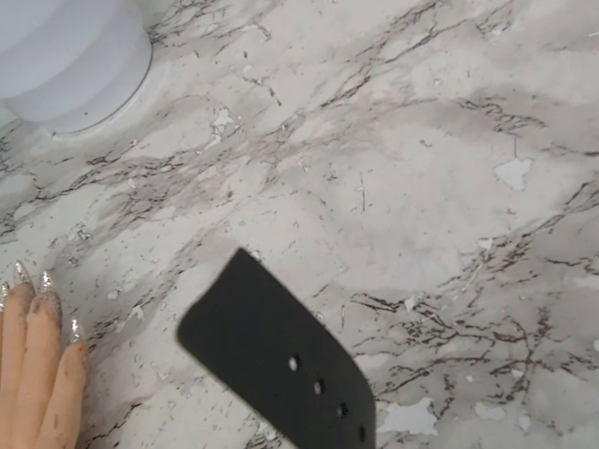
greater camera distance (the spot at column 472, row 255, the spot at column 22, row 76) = The spot at column 22, row 76.
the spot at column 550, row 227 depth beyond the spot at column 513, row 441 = 1.2 inches.
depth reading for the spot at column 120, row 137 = 12.9 inches.
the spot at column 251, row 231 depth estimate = 10.0 inches.
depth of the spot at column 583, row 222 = 7.5 inches.
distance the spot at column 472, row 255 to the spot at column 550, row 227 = 1.3 inches.
